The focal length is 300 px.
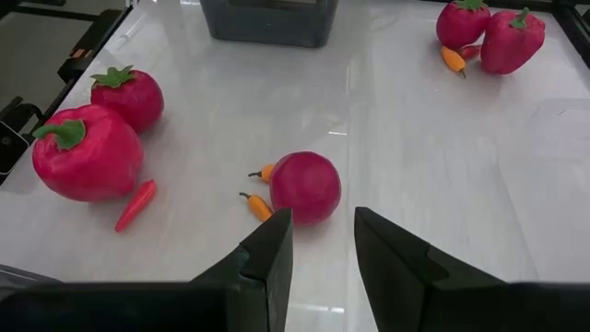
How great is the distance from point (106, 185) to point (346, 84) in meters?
0.305

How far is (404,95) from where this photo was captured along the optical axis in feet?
1.317

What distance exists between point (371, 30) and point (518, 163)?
0.952ft

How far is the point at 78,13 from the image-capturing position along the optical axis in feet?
6.317

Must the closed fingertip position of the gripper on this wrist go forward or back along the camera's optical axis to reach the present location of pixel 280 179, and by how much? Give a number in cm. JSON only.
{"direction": "forward", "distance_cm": 15.3}

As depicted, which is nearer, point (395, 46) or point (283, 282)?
point (283, 282)

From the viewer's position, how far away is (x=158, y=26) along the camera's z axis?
0.459m

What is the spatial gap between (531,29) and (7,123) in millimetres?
615

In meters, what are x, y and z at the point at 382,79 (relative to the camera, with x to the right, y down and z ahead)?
(0.118, -0.123, 0.417)

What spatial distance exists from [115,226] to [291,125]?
21.1 centimetres

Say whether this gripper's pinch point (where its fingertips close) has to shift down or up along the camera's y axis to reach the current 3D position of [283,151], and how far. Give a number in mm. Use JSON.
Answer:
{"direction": "up", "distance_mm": 37}

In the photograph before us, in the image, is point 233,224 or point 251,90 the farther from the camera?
point 251,90

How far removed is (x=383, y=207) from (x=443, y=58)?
279mm

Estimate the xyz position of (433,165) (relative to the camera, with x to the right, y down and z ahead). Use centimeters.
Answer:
(15.5, -0.3, 34.0)

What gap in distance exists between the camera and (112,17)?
46.4 cm

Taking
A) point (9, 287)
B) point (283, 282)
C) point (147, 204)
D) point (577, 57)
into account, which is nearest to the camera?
point (283, 282)

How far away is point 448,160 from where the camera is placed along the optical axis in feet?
1.130

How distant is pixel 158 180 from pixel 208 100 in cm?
12.4

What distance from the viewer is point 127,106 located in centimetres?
29.6

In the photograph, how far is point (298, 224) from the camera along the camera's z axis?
27.0 centimetres

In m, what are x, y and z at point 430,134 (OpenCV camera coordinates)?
(0.162, -0.042, 0.365)

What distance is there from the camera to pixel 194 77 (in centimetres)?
40.0

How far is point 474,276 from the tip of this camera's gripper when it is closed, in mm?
54

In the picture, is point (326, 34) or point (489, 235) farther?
point (326, 34)

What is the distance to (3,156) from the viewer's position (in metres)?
0.297

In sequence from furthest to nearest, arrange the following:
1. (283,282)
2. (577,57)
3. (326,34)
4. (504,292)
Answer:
1. (577,57)
2. (326,34)
3. (283,282)
4. (504,292)

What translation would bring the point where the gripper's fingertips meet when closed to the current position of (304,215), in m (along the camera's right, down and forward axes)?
(-0.004, 0.022, 0.150)
